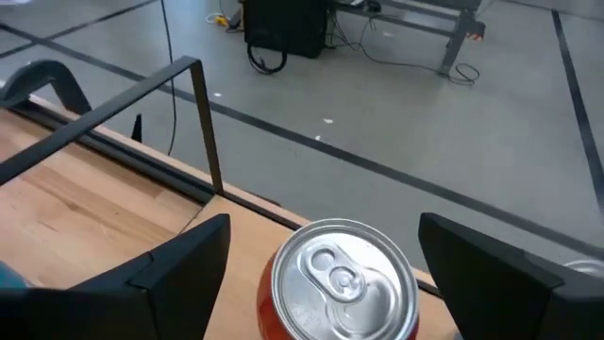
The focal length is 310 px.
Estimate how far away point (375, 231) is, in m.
0.130
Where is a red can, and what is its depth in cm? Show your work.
Location: (344, 282)
Edges: (272, 279), (414, 279)
Apparent size = 414 - 272 = 142 px
Real size ~ 5.6 cm
Distance from the camera = focal length * real size / apparent size = 310 * 5.6 / 142 = 12.2 cm
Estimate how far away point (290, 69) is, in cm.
219.2
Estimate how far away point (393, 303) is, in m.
0.111
